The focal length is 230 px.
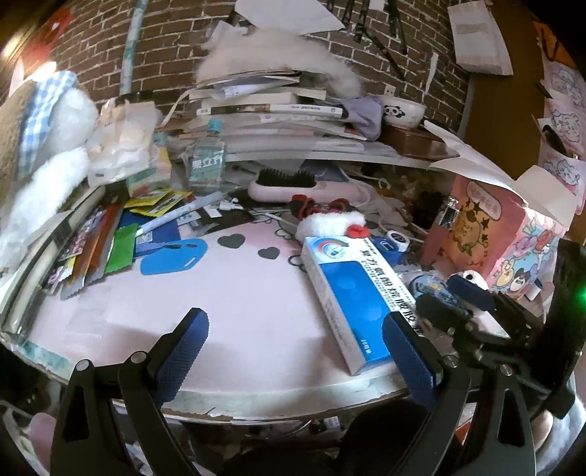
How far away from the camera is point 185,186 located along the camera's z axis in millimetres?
288

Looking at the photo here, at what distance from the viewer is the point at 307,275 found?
20.8 centimetres

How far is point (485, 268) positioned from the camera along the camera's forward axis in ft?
0.63

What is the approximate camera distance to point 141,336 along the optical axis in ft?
0.41

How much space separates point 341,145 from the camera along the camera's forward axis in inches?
12.76

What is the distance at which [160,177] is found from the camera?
0.26 meters

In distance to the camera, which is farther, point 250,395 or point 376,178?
point 376,178

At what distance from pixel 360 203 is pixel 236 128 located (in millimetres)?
228

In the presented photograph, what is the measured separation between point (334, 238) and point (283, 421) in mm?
164

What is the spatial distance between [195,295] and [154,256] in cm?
6.7

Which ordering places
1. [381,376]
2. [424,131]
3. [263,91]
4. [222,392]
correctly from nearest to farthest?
[222,392]
[381,376]
[263,91]
[424,131]

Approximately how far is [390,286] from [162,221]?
0.24m

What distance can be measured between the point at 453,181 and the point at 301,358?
324 mm

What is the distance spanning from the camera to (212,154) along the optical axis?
278 millimetres

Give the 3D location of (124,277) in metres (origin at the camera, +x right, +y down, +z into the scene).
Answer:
(-0.152, 0.025, 0.162)

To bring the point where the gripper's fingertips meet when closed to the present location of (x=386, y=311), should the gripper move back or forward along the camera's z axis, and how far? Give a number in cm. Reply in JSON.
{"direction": "forward", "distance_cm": 2.1}

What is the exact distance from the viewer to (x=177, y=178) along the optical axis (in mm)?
289

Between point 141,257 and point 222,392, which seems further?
point 141,257

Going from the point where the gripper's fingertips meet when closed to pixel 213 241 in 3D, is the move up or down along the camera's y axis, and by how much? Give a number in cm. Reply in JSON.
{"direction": "up", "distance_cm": 4.4}

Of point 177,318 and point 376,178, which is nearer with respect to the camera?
point 177,318

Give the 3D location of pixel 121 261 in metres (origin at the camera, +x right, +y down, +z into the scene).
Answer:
(-0.155, 0.011, 0.161)

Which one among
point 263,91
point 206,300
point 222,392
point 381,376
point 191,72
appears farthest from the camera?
point 191,72

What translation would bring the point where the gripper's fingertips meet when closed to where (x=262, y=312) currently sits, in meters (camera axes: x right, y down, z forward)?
(-0.023, 0.013, 0.037)

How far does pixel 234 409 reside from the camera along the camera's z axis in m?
0.10

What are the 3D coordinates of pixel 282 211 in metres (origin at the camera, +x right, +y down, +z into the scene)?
(-0.013, -0.050, 0.290)

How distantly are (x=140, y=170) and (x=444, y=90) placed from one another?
37.40 inches

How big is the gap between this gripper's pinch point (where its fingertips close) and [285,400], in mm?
59
